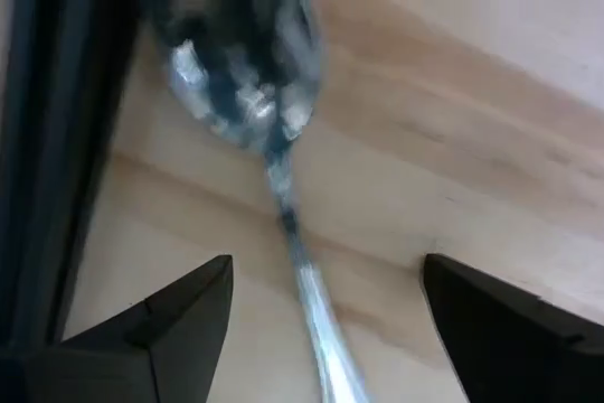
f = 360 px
Where does the silver spoon sit relative to the end effector, in its frame, along all three axes?
A) 2.4 cm left, 6.1 cm down, 0.2 cm forward
B) 2.4 cm right, 6.1 cm up, 0.2 cm forward
C) 2.4 cm left, 6.1 cm up, 0.2 cm forward
D) 2.4 cm right, 6.1 cm down, 0.2 cm forward
Answer:
C) 2.4 cm left, 6.1 cm up, 0.2 cm forward
